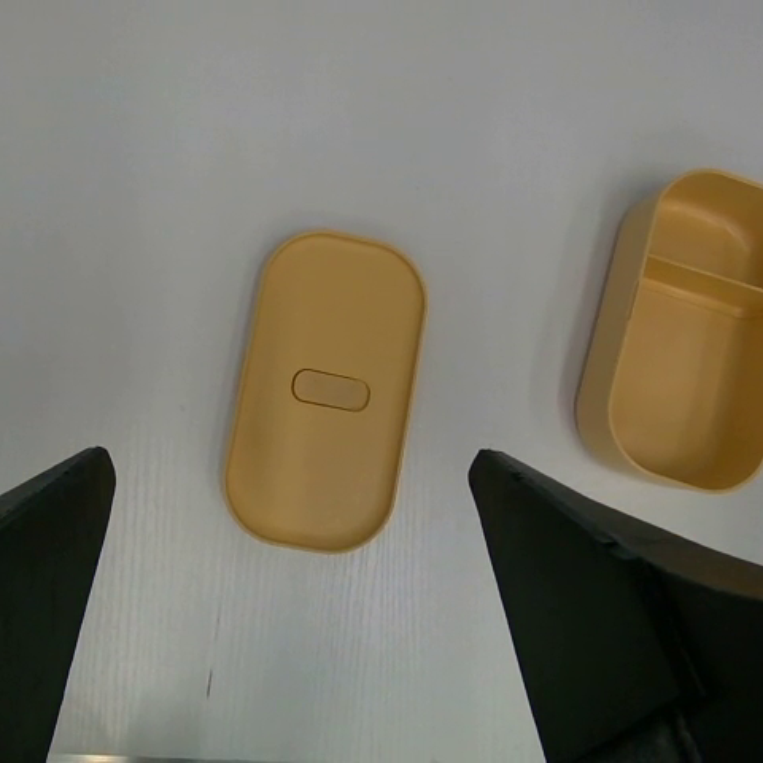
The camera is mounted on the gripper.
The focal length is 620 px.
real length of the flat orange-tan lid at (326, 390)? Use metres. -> Approximately 0.188 metres
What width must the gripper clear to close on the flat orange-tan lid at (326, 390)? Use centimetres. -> Approximately 10.0 centimetres
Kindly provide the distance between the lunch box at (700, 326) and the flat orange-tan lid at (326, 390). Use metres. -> Approximately 0.248 metres
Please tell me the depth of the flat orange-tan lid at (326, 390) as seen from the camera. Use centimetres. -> Approximately 36.8 centimetres
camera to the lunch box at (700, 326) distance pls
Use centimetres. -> Approximately 39.7 centimetres
